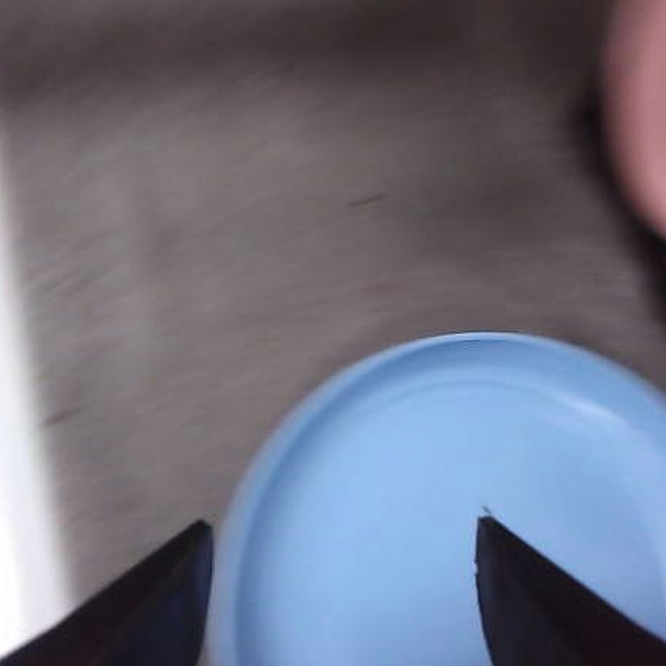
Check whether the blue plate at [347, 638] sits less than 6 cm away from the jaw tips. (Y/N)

N.

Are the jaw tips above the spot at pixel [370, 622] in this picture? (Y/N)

Y.

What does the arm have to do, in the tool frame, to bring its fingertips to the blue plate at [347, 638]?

Right 0.1 cm, down 10.9 cm, forward 9.9 cm.

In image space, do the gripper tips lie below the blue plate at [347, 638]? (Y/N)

N.

